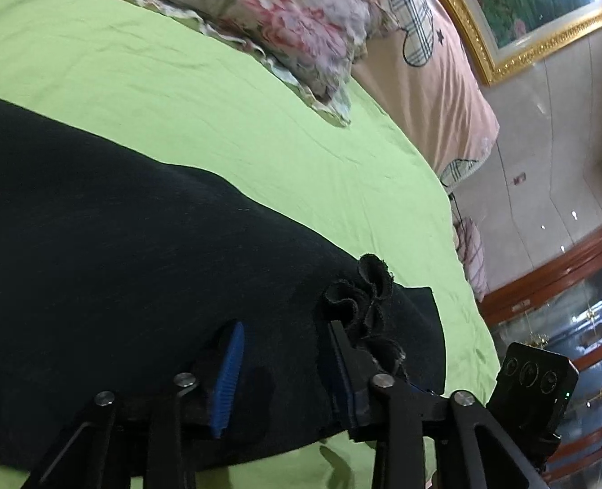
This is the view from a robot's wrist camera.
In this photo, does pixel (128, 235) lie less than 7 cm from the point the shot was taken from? no
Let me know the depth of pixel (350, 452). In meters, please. About 0.163 m.
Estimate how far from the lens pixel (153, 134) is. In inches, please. 6.5 in, roughly.
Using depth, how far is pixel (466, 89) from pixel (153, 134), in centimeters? Best guess: 90.0 cm.
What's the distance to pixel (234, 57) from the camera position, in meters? Estimated at 0.295 m.
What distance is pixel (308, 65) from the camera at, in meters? Maybe 0.378 m.
